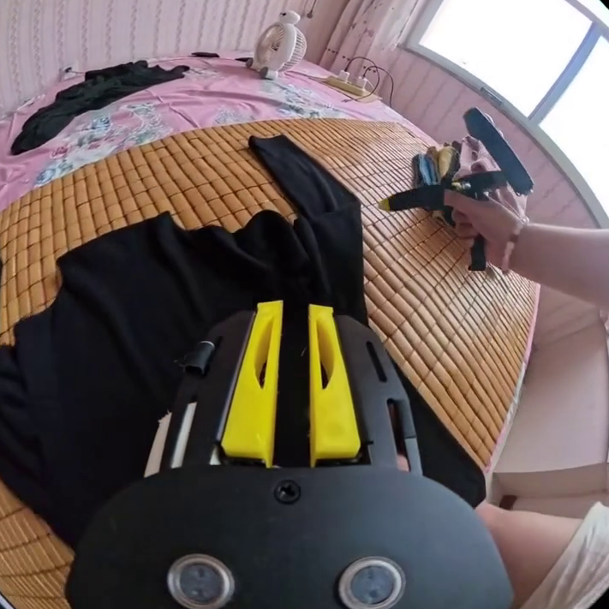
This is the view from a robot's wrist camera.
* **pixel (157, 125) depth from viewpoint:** 16.6 inches
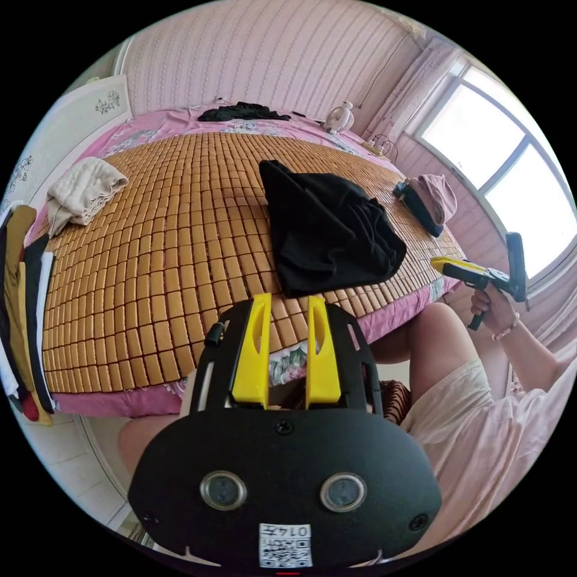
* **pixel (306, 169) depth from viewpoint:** 20.1 inches
